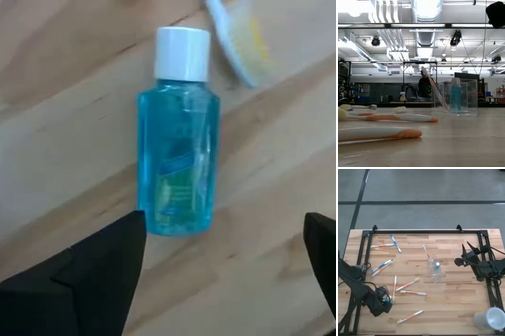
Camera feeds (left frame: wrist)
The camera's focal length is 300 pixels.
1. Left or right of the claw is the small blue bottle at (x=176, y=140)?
left
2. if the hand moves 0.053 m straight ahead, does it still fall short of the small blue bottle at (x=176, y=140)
No.
